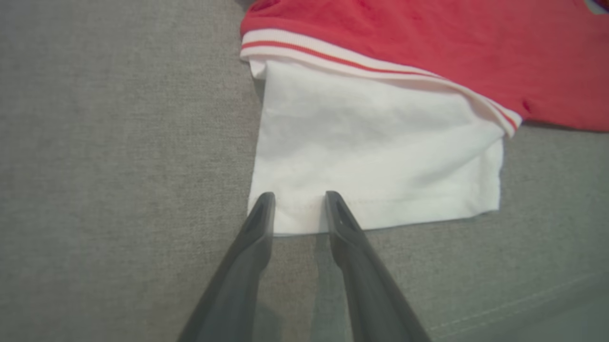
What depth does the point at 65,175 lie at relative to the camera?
0.294 ft

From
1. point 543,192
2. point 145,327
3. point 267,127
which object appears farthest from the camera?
point 543,192

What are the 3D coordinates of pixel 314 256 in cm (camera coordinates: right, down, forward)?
(0.5, 3.2, 10.0)

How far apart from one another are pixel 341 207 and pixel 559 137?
17.9 cm

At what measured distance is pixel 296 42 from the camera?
120mm

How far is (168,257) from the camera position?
0.09m

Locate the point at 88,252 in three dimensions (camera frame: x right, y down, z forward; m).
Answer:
(-0.081, 0.026, 0.084)

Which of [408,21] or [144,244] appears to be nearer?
[144,244]

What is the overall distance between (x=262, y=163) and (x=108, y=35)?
0.10 m

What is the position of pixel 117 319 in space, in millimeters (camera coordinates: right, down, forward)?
(-67, 50, 81)

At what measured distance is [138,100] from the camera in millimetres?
105

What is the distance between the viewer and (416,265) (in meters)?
0.11

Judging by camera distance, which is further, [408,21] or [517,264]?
[408,21]

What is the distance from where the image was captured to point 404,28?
0.15m

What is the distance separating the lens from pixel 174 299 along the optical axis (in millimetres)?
86

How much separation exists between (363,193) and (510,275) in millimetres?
91

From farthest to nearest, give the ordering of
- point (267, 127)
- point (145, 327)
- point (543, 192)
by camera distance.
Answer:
1. point (543, 192)
2. point (267, 127)
3. point (145, 327)

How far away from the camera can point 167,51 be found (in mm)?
116

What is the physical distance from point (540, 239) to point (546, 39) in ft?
0.65

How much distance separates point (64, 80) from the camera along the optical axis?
0.10 m

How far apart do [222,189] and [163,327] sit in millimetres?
55

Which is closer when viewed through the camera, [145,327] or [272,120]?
[145,327]
